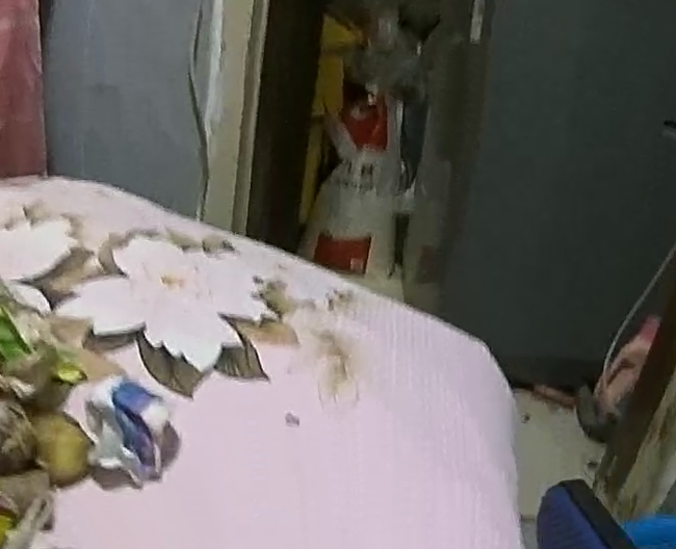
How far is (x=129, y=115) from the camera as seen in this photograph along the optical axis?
2.438 ft

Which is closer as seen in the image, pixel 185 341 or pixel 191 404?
pixel 191 404

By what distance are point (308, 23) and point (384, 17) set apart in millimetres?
235

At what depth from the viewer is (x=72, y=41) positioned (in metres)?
0.706

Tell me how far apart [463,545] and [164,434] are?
0.130 m

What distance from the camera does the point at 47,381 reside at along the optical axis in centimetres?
25.5

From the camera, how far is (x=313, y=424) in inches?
10.71

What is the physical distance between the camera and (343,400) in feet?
0.951

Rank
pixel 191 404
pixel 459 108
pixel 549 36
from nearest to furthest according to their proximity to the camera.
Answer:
pixel 191 404
pixel 549 36
pixel 459 108

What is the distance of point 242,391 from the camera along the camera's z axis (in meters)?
0.284

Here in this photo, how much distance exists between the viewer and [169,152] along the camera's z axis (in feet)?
2.497

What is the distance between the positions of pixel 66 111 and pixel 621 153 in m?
0.927

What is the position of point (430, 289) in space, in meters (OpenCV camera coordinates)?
(0.190, 0.030, 1.311)

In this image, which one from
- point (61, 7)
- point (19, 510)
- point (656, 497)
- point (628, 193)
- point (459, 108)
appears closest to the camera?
point (19, 510)

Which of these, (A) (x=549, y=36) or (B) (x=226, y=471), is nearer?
(B) (x=226, y=471)

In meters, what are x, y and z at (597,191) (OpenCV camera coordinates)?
(0.481, -0.155, 1.107)

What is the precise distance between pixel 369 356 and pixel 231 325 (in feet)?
0.239

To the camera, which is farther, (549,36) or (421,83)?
(421,83)

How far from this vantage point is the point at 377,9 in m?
1.621

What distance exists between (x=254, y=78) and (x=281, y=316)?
1.649ft

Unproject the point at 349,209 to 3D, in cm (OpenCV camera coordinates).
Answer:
(3.3, -17.1, 167.6)

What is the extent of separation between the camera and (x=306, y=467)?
0.817ft

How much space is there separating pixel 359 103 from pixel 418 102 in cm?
15.4
